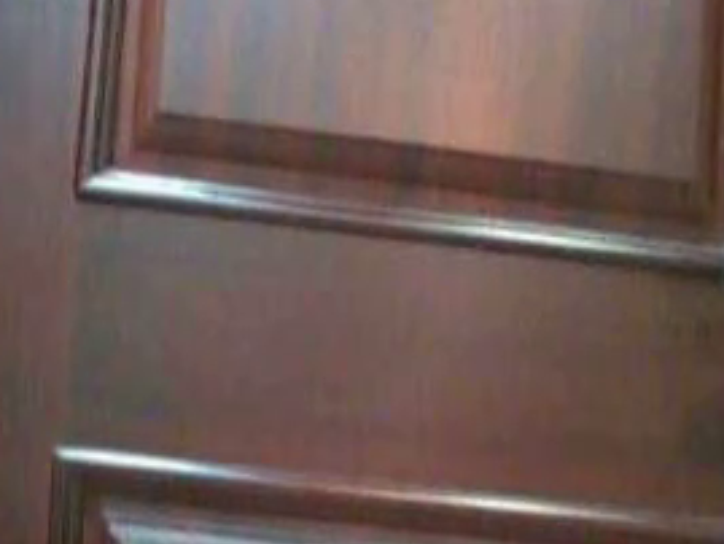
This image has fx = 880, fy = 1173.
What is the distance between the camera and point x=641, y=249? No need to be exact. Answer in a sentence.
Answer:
From where the picture was taken, point x=641, y=249 is about 57 centimetres away.
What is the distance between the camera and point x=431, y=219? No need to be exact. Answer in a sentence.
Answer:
From where the picture was taken, point x=431, y=219 is about 57 centimetres away.
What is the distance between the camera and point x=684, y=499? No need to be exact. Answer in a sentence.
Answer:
From where the picture was taken, point x=684, y=499 is about 55 centimetres away.
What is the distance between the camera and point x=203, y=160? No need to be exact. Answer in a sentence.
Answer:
From where the picture was taken, point x=203, y=160 is about 57 centimetres away.
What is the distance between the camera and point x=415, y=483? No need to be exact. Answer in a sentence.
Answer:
From where the picture was taken, point x=415, y=483 is about 54 centimetres away.
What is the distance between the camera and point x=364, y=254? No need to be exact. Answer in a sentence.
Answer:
From where the picture was taken, point x=364, y=254 is about 56 centimetres away.
